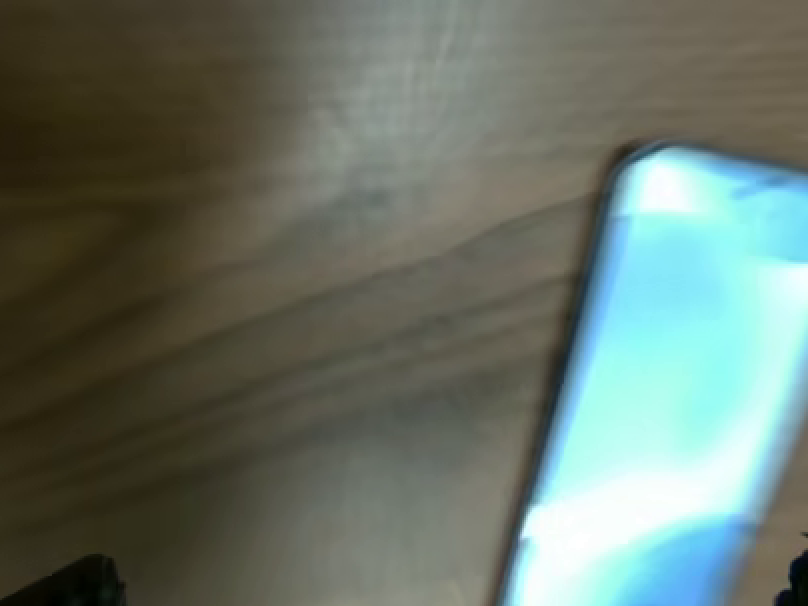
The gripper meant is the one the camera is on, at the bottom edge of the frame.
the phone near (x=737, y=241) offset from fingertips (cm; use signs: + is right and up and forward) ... 7.5, 2.8, 8.6
